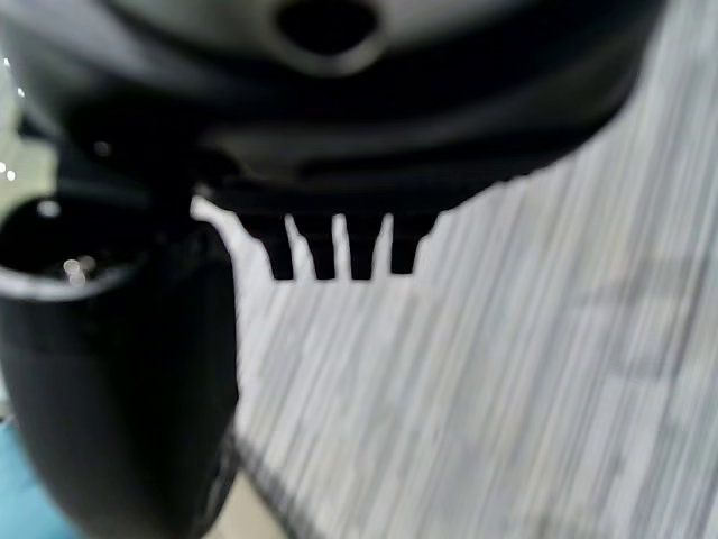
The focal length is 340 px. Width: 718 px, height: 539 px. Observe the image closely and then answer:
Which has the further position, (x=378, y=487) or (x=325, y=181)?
(x=378, y=487)

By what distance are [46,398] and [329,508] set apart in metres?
0.779

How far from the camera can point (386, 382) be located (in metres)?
0.679

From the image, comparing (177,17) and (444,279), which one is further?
(444,279)

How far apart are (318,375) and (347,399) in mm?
96

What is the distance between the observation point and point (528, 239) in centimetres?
58.0

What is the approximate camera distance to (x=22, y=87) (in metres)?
0.048

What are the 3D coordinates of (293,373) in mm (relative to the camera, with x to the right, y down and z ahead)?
(-158, 225, 825)

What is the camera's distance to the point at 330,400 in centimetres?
74.8

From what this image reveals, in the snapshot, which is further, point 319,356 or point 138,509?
point 319,356

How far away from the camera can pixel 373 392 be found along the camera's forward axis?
2.268 feet

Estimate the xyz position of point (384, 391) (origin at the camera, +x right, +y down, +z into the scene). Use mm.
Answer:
(52, 220, 676)

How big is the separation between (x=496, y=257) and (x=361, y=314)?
30.3 centimetres

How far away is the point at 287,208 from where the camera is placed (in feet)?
0.246

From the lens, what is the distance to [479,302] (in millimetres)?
603

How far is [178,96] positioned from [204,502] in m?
0.088

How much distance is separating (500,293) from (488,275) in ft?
0.128

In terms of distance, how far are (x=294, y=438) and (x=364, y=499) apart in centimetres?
21.1

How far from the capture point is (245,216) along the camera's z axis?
0.098 m

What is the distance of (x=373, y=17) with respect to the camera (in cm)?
4.1

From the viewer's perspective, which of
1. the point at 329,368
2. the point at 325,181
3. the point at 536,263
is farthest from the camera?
the point at 329,368

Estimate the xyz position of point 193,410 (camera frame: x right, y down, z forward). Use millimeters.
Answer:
(-33, 26, 69)

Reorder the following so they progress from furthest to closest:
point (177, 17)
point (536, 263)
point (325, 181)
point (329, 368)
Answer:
point (329, 368) → point (536, 263) → point (325, 181) → point (177, 17)
